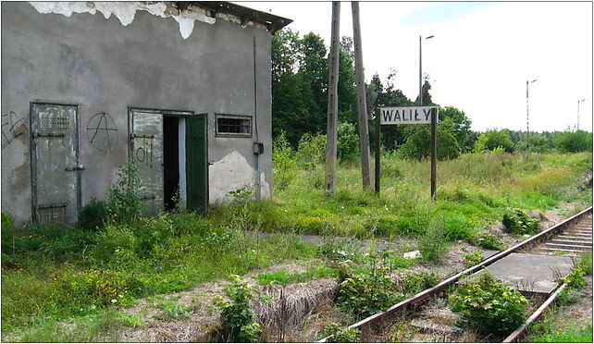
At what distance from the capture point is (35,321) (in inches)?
217

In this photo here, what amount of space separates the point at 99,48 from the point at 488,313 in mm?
9378

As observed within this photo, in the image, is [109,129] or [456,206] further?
[456,206]

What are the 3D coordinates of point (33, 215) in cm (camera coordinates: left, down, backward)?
(520, 87, -1005)

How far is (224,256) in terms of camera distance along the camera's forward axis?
26.8 ft

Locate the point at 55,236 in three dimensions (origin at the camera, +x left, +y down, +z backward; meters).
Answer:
(4.54, 1.21, -9.54)

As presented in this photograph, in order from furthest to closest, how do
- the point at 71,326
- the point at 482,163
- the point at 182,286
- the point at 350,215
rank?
the point at 482,163
the point at 350,215
the point at 182,286
the point at 71,326

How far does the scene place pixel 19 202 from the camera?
987cm

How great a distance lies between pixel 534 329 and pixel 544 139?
233 ft

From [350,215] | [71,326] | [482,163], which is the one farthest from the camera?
[482,163]

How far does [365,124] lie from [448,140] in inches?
816

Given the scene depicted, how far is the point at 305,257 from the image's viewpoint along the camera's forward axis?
8.84m

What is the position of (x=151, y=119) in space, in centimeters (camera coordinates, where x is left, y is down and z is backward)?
(344, -124, -1202)

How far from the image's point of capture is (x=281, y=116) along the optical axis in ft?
160

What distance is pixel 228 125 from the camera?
13.8m

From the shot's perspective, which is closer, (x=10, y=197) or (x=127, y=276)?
(x=127, y=276)

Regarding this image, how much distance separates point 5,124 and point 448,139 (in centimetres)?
3018

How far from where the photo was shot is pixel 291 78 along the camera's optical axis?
162ft

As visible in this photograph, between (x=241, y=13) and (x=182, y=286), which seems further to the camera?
(x=241, y=13)

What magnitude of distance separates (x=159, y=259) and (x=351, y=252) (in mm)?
3249

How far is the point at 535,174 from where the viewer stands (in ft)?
80.4

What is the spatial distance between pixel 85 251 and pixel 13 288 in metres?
1.92

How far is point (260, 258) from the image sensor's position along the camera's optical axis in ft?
27.0
